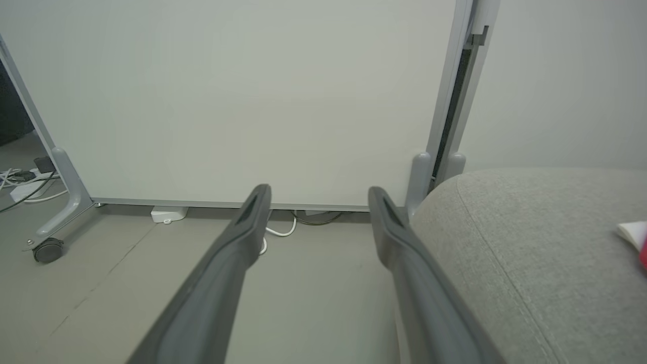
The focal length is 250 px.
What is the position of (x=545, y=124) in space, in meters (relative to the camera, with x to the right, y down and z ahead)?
(0.492, -0.125, 0.521)

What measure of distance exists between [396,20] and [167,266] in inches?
29.04

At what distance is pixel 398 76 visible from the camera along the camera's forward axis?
0.496 m

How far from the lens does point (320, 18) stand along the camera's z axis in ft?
1.481

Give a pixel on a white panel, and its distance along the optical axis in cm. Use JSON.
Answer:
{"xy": [252, 101], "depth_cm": 54.1}

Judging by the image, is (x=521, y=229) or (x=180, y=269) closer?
(x=521, y=229)

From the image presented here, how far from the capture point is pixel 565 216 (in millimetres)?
203

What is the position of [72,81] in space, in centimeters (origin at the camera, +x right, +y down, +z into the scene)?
(-57.2, -23.0, 53.8)

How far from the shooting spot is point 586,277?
15.5 cm

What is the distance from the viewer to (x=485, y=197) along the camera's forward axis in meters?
0.255

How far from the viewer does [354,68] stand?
1.621ft

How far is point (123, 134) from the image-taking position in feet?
1.974

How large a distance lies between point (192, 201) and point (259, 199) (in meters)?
0.698

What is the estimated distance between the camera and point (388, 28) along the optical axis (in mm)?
453

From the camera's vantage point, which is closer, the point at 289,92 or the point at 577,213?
the point at 577,213

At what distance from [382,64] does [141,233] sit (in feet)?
2.544

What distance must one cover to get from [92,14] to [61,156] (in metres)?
0.406

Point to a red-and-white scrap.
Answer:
[634,237]

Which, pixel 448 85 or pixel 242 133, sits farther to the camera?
pixel 242 133
